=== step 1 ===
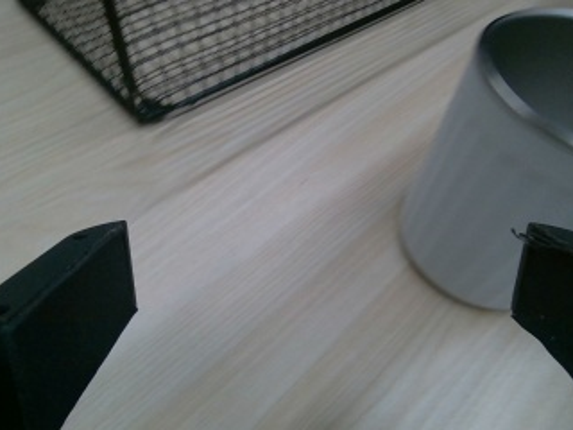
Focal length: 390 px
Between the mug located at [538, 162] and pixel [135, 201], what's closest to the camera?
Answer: the mug located at [538, 162]
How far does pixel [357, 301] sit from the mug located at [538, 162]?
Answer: 9.7 cm
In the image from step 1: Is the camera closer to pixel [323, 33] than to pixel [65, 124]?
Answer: no
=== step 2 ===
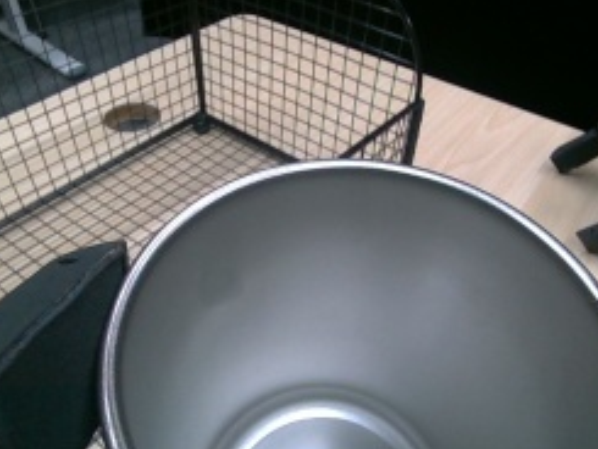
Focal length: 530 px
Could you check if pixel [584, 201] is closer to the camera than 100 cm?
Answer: yes
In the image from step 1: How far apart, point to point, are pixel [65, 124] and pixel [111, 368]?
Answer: 15.7 cm
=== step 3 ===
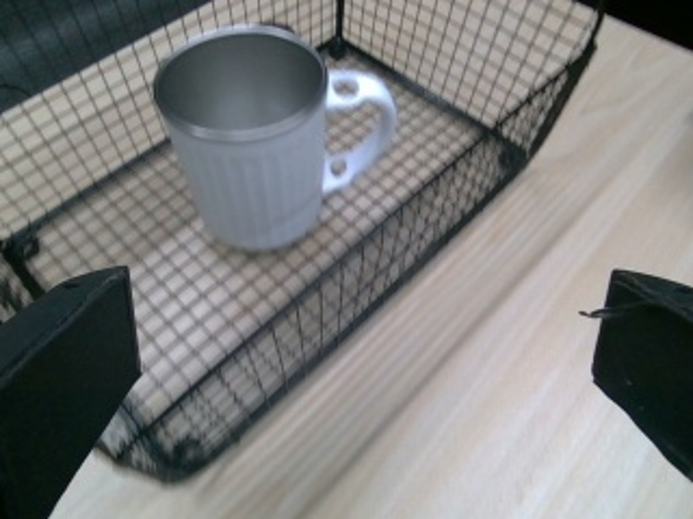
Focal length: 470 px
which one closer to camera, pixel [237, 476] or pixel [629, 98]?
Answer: pixel [237, 476]
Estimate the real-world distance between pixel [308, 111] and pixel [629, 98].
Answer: 32.2 cm
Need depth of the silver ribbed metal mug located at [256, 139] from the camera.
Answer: 22.0 cm
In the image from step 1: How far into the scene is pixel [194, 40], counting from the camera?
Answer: 28.8 cm
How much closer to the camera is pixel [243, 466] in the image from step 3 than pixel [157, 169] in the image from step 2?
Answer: 18.6 cm
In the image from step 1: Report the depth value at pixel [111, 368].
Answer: 15.8 cm
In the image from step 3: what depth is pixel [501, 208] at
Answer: 33.9 cm
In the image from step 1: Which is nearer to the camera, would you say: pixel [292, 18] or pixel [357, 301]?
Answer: pixel [357, 301]
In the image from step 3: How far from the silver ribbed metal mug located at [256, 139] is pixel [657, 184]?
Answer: 30.6 cm
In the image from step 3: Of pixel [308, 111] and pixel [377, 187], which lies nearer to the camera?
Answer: pixel [308, 111]
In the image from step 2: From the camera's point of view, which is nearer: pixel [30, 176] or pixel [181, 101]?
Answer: pixel [30, 176]
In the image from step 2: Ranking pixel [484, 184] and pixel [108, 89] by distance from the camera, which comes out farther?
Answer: pixel [108, 89]
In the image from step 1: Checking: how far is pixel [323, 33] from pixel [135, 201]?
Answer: 21.3 cm
